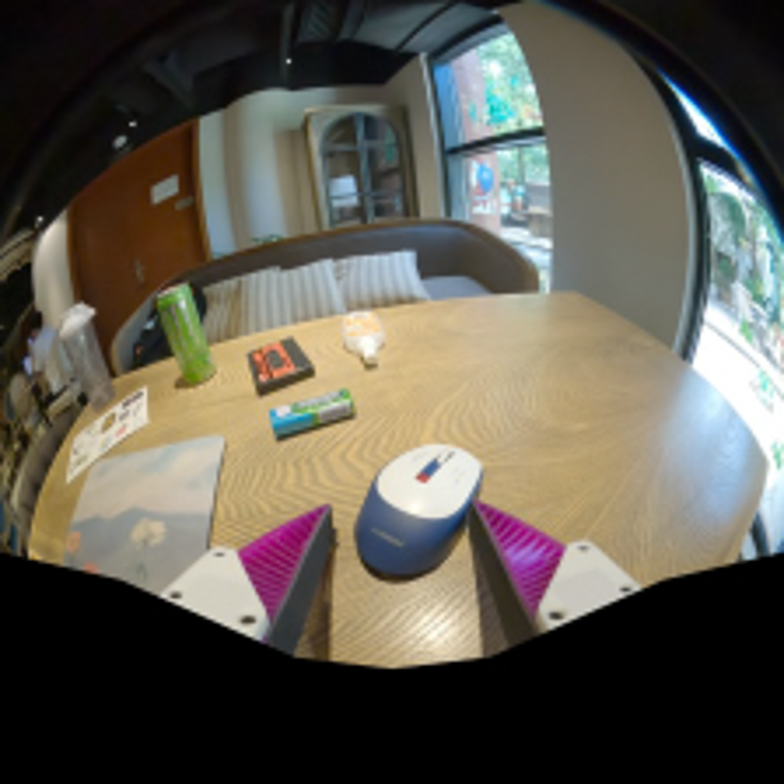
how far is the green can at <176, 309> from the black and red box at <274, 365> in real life 17.1cm
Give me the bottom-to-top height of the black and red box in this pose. 1.7cm
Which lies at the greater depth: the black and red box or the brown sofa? the brown sofa
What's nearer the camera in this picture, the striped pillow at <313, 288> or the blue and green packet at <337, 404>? the blue and green packet
